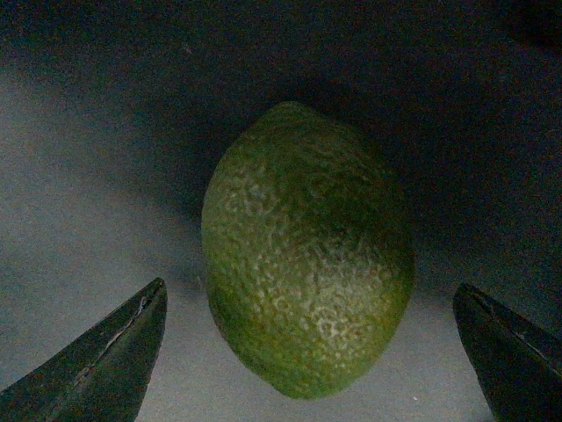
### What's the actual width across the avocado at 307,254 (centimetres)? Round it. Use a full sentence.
To fit around the avocado at 307,254, the fingers should spread 5 cm.

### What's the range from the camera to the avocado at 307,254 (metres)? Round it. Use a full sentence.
From where the picture was taken, the avocado at 307,254 is about 0.08 m away.

